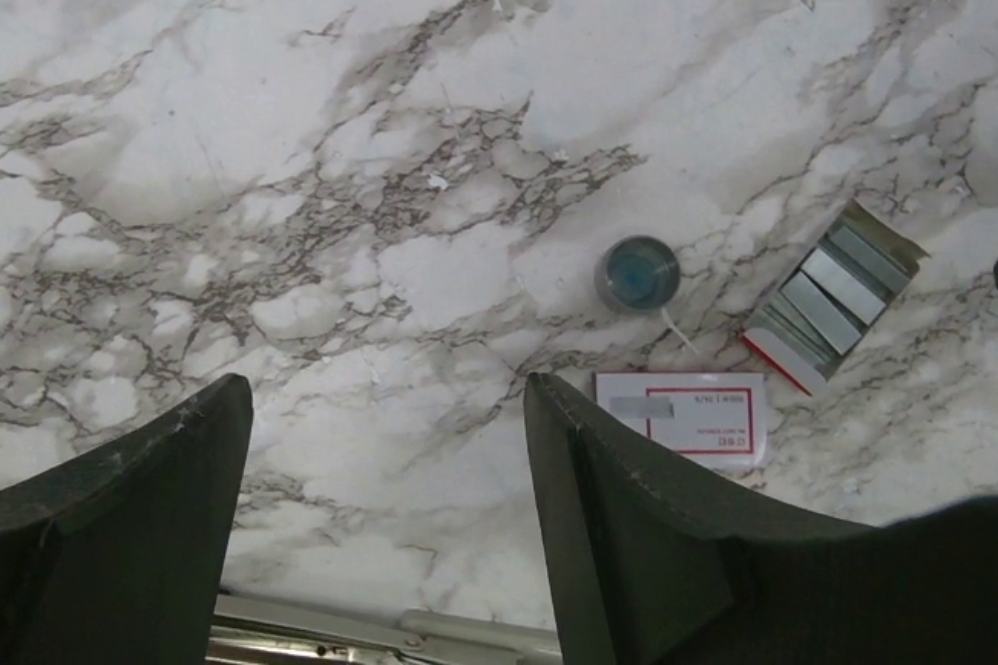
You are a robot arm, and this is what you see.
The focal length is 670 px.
Operator: Looking at the small box at (834,293), how wide is it? [centimeters] Round it. Don't use digits.
Robot: Four centimetres
Operator: How long is the small box at (834,293) in actual size? [centimeters] Round it. Don't use digits.
Robot: Eight centimetres
Operator: From where this photo was taken, how far away is the small box at (834,293)? [centimeters] Round it. Don't use digits.
Robot: Twenty-seven centimetres
